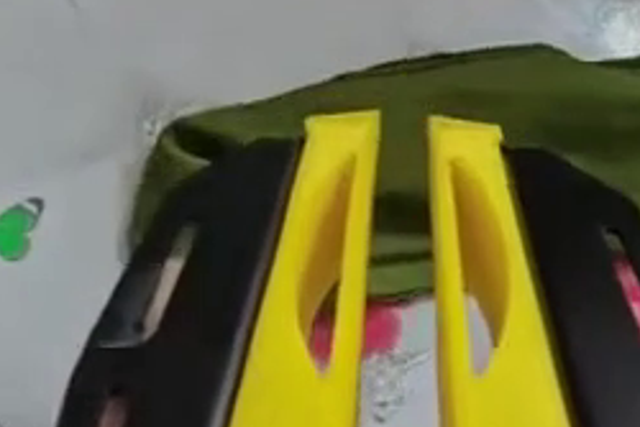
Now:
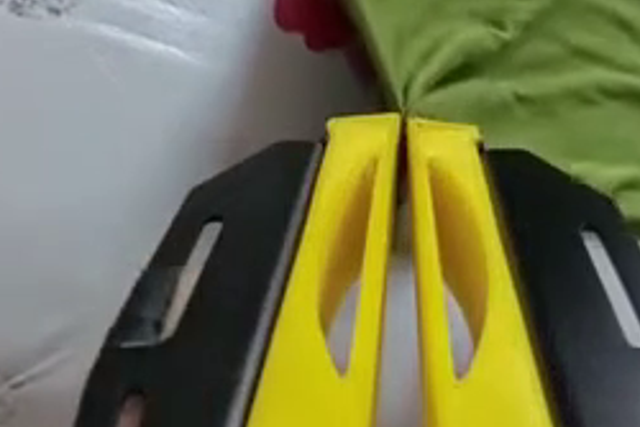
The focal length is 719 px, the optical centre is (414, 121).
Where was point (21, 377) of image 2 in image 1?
out of view
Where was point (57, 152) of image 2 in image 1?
out of view
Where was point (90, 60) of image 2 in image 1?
out of view
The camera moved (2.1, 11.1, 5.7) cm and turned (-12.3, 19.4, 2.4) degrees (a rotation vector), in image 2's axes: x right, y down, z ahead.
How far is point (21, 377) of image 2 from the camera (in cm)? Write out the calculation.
Same point in image 1: out of view, so can't triangulate
Depth by eye ≈ 23.5 cm
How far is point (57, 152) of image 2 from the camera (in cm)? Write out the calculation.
Same point in image 1: out of view, so can't triangulate
Depth by eye ≈ 24.7 cm
